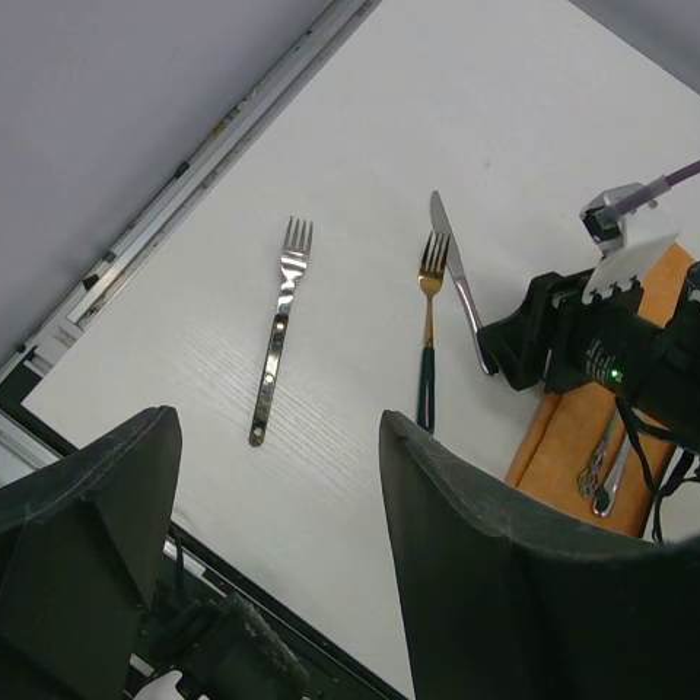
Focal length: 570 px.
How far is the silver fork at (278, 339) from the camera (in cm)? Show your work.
Actual size ≈ 21.1 cm
Edges: (259, 445), (301, 220)
Apparent size = √((301 - 259)² + (445 - 220)²) = 229 px
Depth = focal length × actual size / apparent size = 570 × 21.1 / 229 = 52.5 cm
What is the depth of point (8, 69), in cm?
30.4
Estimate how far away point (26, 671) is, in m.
0.074
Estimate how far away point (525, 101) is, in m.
0.600
